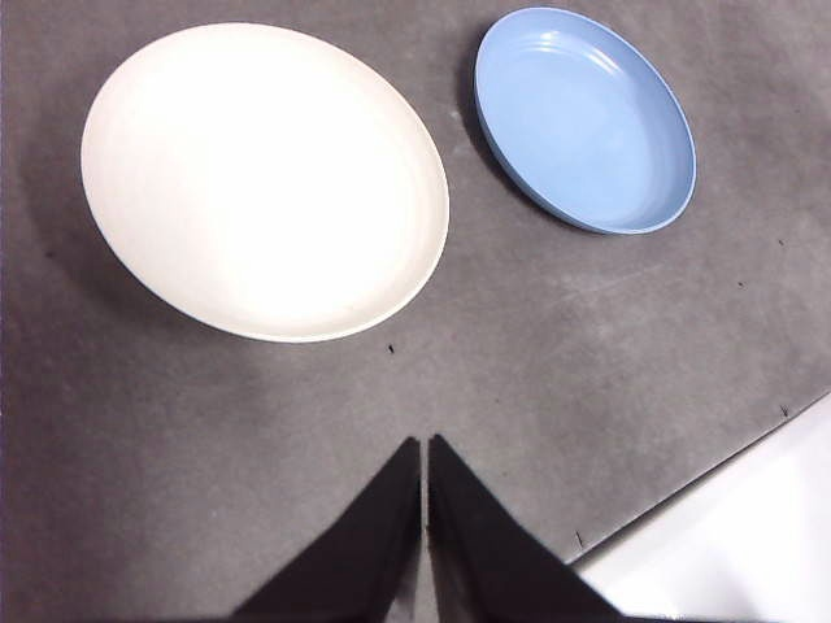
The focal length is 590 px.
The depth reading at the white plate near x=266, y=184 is 35.2 cm.
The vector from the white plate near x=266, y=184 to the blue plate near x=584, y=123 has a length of 27.0 cm.
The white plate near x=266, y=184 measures 19.9 cm across.
